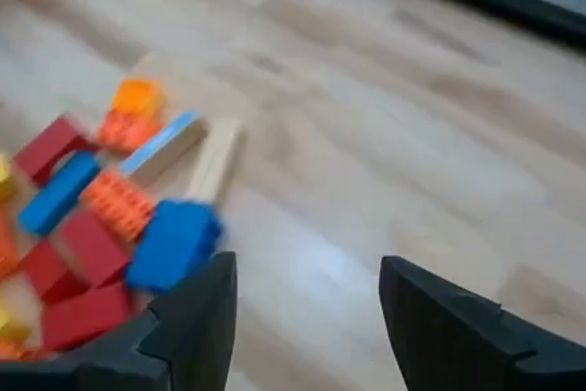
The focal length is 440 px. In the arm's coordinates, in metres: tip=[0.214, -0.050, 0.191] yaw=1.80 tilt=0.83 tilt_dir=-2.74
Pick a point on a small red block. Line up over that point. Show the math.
Small red block: at (57, 284)
Where the gripper would land: (343, 358)
Gap right in the picture ~ -0.200 m
Gap up in the picture ~ 0.051 m
Picture right, in the arm's axes = (cos(yaw), sin(yaw)) = (cos(1.80), sin(1.80)) = (-0.227, 0.974)
Picture up, in the arm's axes = (-sin(yaw), cos(yaw)) = (-0.974, -0.227)
Move = gap right * picture right + gap up * picture up = -0.200 * (-0.227, 0.974) + 0.051 * (-0.974, -0.227) = (-0.004, -0.206) m
Goal = tip + move = (0.214, -0.050) + (-0.004, -0.206) = (0.210, -0.256) m
Distance to move = sqrt((-0.004)**2 + (-0.206)**2) = 0.206 m
Lined up before moving (within 0.02 m)? 0.206 >= 0.02, so no
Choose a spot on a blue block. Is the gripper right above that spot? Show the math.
Blue block: at (39, 216)
Where the gripper would land: (343, 358)
Gap right in the picture ~ -0.232 m
Gap up in the picture ~ 0.107 m
Picture right, in the arm's axes = (cos(yaw), sin(yaw)) = (cos(1.80), sin(1.80)) = (-0.227, 0.974)
Picture up, in the arm's axes = (-sin(yaw), cos(yaw)) = (-0.974, -0.227)
Move = gap right * picture right + gap up * picture up = -0.232 * (-0.227, 0.974) + 0.107 * (-0.974, -0.227) = (-0.052, -0.250) m
Goal = tip + move = (0.214, -0.050) + (-0.052, -0.250) = (0.162, -0.300) m
Distance to move = sqrt((-0.052)**2 + (-0.250)**2) = 0.255 m
Lined up (within 0.02 m)? 0.255 >= 0.02, so no
